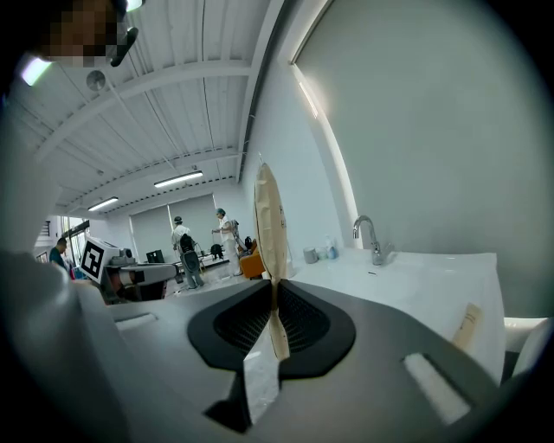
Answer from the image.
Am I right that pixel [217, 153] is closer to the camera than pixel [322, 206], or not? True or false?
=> false
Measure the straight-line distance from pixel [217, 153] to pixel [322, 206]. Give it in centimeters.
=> 273
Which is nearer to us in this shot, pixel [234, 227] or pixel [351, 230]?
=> pixel [351, 230]
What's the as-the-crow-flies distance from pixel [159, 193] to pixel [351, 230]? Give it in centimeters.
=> 509
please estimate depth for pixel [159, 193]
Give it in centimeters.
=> 335
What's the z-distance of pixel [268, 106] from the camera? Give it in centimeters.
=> 127
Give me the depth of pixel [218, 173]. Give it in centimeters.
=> 370
